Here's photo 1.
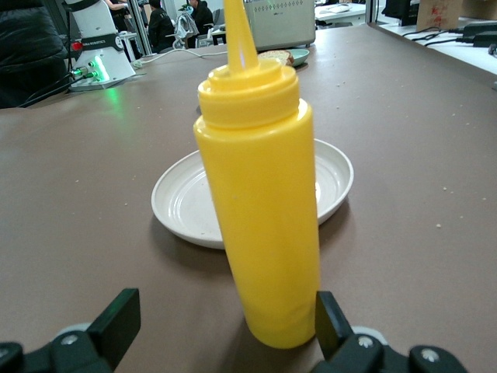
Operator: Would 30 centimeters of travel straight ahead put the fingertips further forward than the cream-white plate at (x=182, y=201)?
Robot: Yep.
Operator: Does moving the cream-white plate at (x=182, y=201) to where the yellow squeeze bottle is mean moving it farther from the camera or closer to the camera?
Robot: Closer.
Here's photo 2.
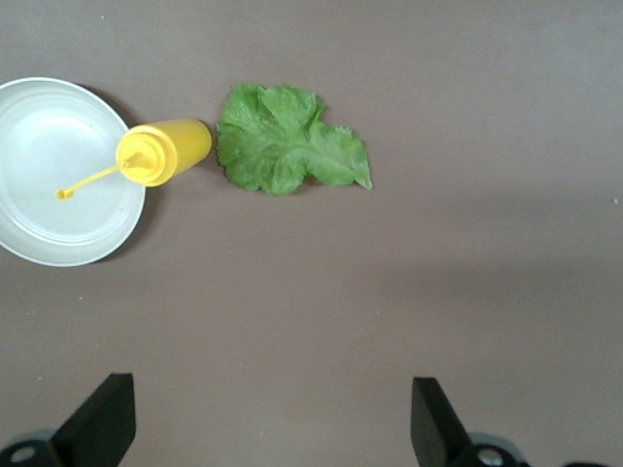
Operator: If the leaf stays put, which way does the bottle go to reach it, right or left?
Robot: Right.
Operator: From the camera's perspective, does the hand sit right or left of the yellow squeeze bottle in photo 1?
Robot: Left.
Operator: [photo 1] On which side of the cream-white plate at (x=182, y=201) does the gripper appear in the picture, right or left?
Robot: Right.
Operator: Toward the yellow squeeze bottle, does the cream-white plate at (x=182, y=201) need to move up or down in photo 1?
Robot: Up.
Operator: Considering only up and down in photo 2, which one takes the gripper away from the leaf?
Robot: Down.
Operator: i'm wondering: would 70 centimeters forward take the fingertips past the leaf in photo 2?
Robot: Yep.
